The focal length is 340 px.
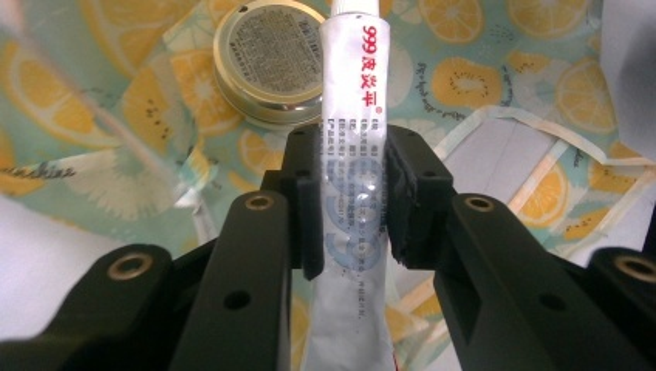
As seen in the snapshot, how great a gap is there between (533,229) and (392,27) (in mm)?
151

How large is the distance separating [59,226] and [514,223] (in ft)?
0.602

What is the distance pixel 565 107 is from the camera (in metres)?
0.214

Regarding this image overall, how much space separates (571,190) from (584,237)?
1.19 inches

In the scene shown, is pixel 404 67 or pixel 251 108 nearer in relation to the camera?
pixel 251 108

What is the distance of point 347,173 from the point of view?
86 millimetres

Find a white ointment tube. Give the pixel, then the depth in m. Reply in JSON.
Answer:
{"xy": [351, 192], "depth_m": 0.087}

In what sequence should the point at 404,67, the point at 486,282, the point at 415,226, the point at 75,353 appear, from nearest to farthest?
the point at 75,353, the point at 486,282, the point at 415,226, the point at 404,67

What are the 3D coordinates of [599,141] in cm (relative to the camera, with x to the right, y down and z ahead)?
(17.0, -2.8, 20.9)

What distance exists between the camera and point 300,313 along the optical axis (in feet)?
0.518

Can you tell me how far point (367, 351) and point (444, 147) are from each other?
0.129 metres

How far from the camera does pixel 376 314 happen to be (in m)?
0.092

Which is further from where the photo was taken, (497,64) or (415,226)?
(497,64)

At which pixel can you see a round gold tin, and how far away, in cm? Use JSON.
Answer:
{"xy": [266, 62], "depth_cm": 16.7}

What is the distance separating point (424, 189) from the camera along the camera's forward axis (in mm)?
79

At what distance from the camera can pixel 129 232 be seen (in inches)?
4.99

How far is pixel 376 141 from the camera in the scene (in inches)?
3.40

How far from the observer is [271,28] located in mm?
173

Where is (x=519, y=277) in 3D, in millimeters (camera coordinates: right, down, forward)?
(33, 16, 58)
